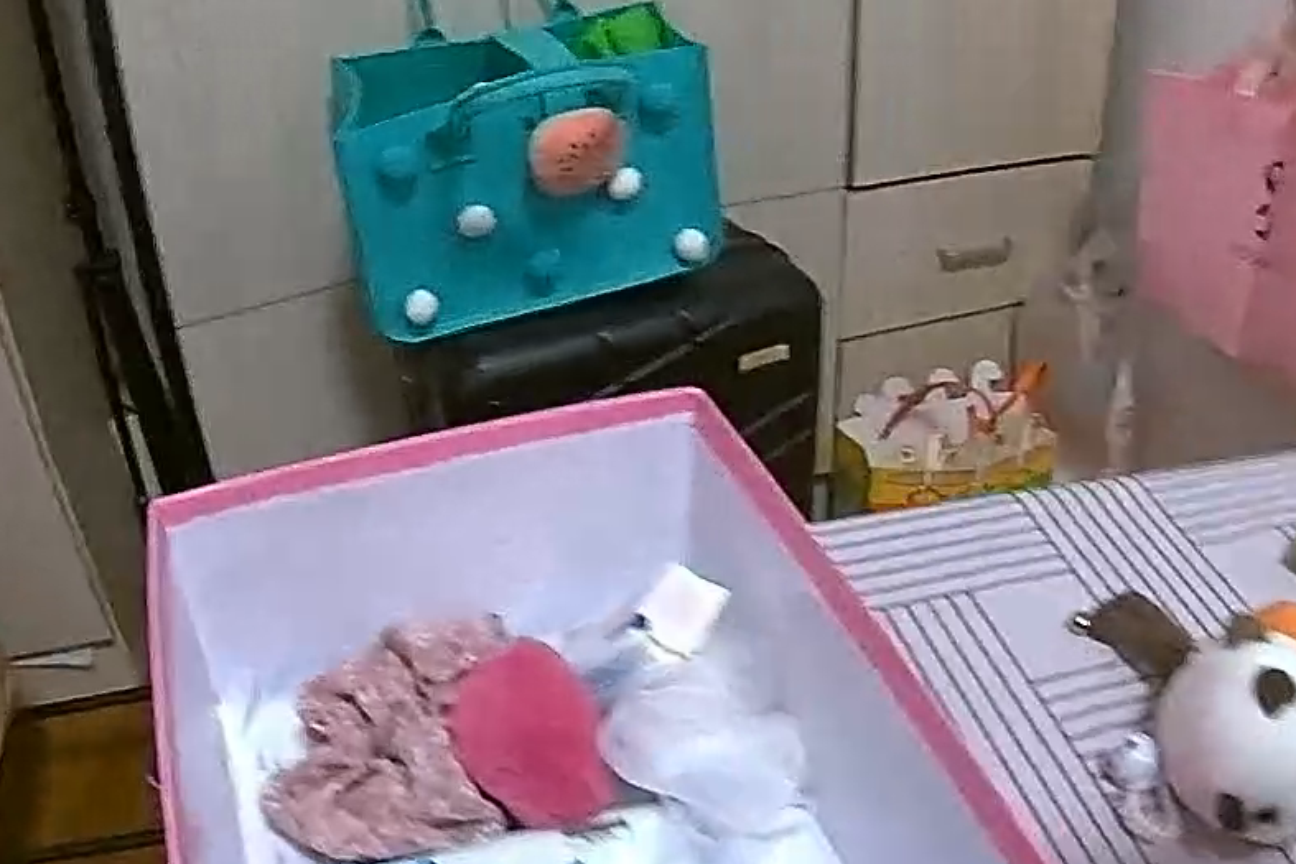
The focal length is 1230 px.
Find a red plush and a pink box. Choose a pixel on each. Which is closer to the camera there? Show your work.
Red plush: pixel (522, 723), depth: about 38.6 cm
Pink box: pixel (550, 515), depth: about 44.2 cm
Comparison: 38.6 < 44.2
Closer: red plush
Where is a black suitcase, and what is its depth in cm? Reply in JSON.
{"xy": [733, 329], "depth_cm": 98.9}
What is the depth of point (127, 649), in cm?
132.9
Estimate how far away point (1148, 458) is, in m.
1.352
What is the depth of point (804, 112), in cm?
112.8
